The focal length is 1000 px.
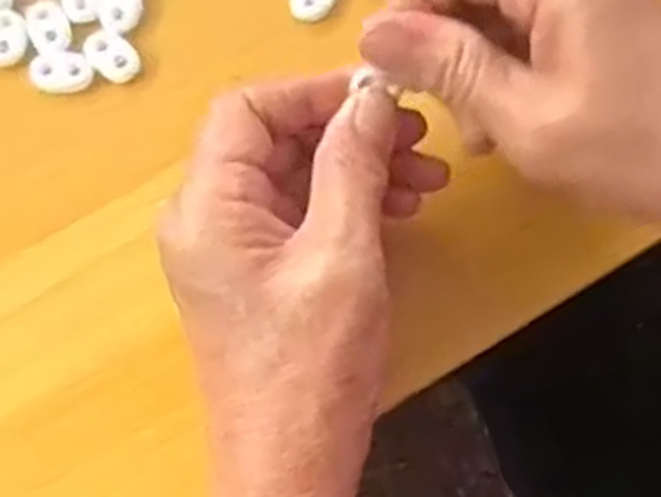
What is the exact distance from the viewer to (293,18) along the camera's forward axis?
0.38 meters

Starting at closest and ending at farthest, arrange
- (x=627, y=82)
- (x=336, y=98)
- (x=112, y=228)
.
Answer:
(x=627, y=82), (x=336, y=98), (x=112, y=228)

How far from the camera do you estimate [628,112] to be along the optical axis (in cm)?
27.1

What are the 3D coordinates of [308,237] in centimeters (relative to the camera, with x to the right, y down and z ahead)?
(-0.6, -0.3, 28.3)

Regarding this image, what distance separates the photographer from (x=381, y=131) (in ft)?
1.00

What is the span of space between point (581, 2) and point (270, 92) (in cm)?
9.4

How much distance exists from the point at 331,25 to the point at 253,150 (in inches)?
4.00

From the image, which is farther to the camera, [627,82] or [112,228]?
[112,228]

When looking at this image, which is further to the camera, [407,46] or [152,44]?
[152,44]

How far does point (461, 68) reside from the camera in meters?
0.29

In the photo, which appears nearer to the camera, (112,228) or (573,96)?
(573,96)

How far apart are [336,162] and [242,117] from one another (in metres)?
0.03

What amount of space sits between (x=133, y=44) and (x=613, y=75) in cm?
18.5

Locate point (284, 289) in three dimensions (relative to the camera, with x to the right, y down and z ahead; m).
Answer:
(-0.013, 0.011, 0.275)

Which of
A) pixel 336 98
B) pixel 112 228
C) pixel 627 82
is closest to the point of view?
pixel 627 82

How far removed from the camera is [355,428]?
28.4 cm

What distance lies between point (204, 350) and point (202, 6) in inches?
6.01

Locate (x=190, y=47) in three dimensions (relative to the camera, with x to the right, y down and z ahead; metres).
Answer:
(-0.053, -0.076, 0.374)

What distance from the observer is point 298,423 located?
0.902 ft

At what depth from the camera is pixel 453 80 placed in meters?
0.29

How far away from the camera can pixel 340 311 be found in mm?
275

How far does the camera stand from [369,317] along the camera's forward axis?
10.99 inches

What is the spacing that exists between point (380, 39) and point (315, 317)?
85 mm
